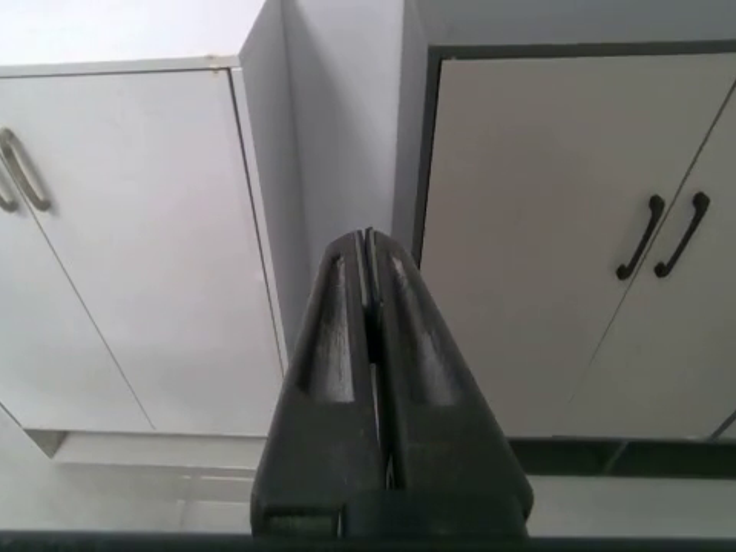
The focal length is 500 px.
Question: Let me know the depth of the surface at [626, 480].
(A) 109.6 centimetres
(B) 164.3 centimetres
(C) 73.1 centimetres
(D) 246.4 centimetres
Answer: (A)

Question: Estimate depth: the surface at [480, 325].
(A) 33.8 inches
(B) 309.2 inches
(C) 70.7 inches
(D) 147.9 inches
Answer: (A)

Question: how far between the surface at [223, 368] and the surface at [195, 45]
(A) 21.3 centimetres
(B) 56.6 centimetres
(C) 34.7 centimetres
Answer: (B)

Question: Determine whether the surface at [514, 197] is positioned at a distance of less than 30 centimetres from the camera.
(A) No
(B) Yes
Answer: (A)

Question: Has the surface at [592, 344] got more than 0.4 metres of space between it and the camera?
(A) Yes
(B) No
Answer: (A)

